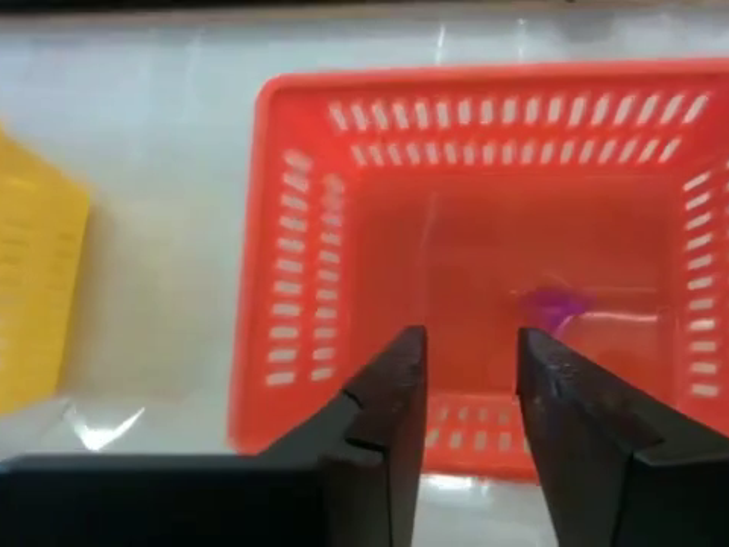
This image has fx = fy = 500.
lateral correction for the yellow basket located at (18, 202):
left
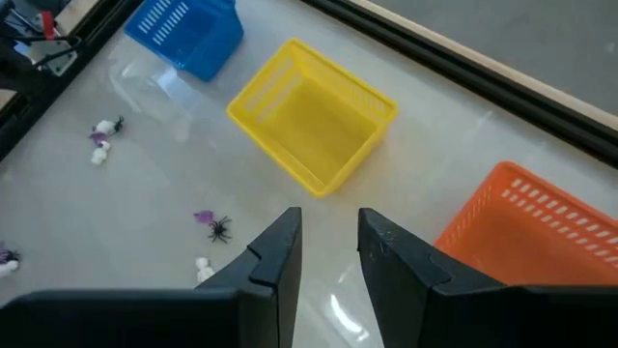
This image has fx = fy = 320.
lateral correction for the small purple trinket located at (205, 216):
left
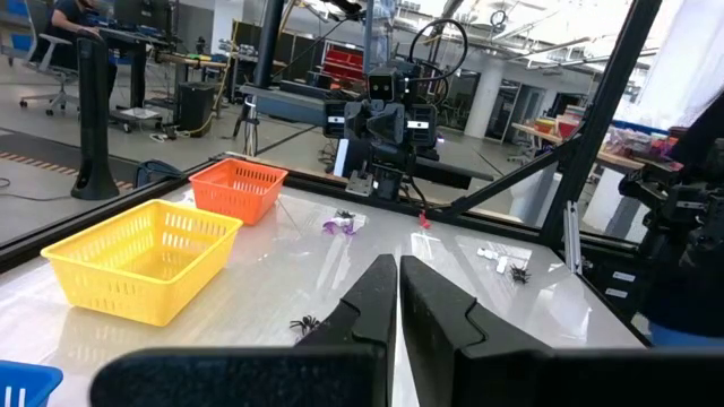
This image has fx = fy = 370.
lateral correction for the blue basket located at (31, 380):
left
